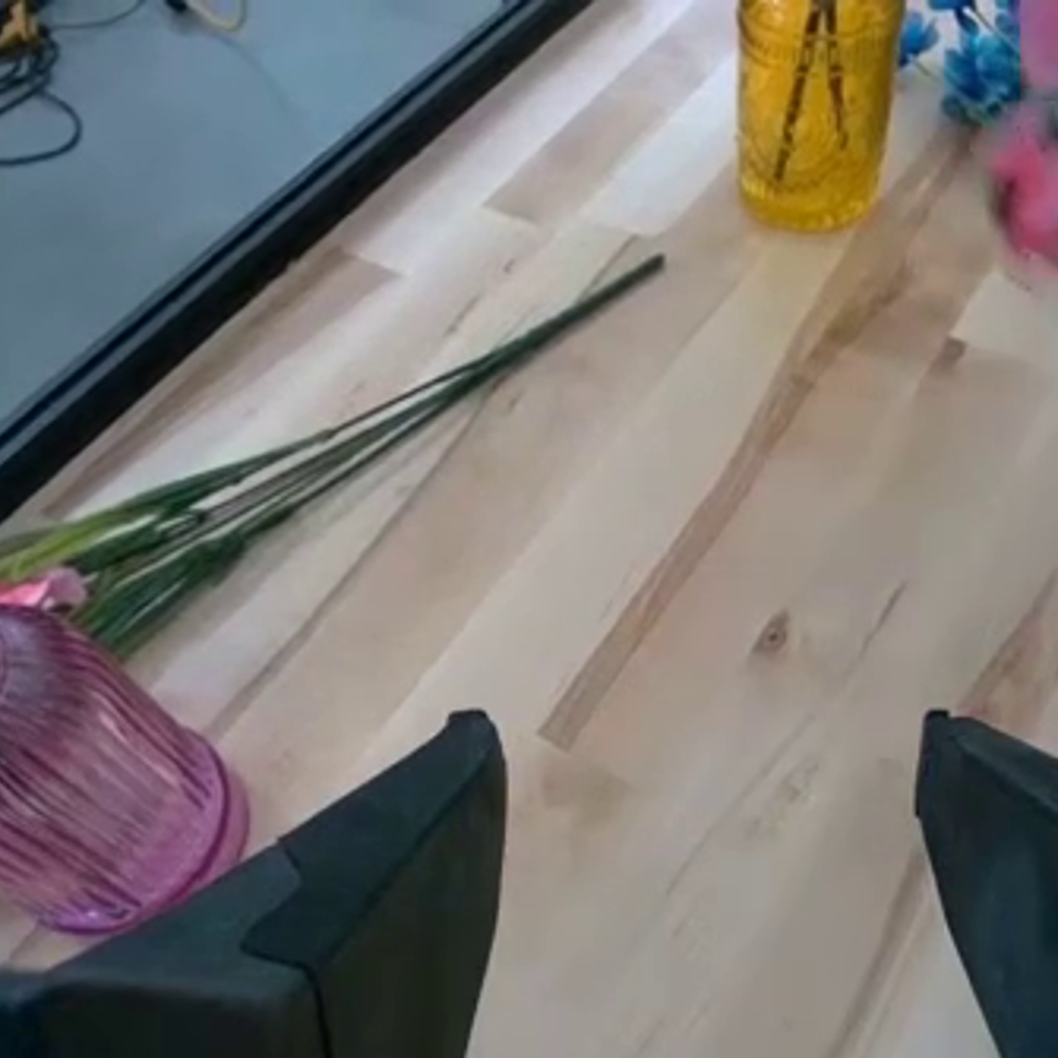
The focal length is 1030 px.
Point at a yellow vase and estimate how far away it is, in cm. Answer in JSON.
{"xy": [829, 93], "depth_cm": 40.0}
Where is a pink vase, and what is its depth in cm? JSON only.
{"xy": [64, 794], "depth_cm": 23.1}
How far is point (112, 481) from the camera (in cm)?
39.4
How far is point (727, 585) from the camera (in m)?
0.346
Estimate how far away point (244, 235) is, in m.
0.450
